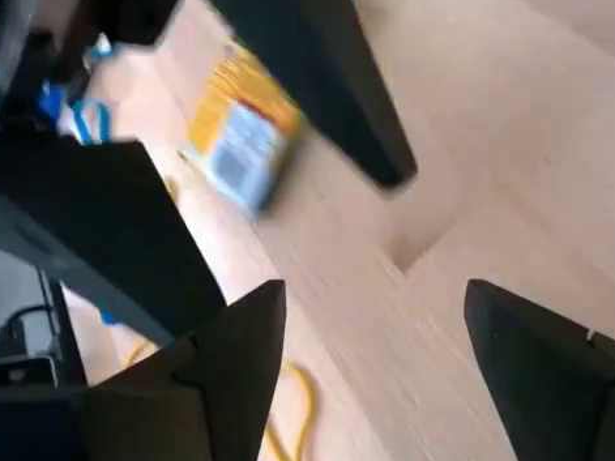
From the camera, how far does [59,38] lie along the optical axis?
104mm

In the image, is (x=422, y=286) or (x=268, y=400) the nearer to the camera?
(x=268, y=400)

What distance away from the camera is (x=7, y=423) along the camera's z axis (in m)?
0.037

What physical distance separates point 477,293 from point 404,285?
57 mm

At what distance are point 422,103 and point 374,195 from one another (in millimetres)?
39

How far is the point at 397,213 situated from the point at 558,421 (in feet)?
0.324

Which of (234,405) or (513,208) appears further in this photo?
(513,208)

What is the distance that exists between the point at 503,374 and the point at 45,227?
0.325 ft

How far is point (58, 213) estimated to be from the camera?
0.301 feet

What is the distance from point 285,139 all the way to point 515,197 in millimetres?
102

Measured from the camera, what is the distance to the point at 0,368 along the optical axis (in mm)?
293

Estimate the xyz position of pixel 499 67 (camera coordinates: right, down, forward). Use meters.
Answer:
(0.065, -0.055, 0.138)

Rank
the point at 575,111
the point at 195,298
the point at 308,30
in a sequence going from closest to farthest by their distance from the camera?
1. the point at 308,30
2. the point at 195,298
3. the point at 575,111

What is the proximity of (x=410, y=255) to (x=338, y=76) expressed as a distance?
10.0cm

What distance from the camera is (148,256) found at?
9.3cm

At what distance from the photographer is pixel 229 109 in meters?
0.200

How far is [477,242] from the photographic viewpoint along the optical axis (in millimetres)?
137

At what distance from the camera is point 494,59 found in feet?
0.456

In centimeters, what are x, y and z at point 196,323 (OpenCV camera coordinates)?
(-2.2, 1.9, 8.9)

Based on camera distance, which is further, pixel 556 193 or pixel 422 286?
pixel 422 286

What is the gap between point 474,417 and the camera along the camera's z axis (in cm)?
13.2

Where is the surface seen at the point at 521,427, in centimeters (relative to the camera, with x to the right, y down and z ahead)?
(4.1, 3.8, 7.9)

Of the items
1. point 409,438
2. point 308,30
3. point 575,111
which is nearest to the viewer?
point 308,30
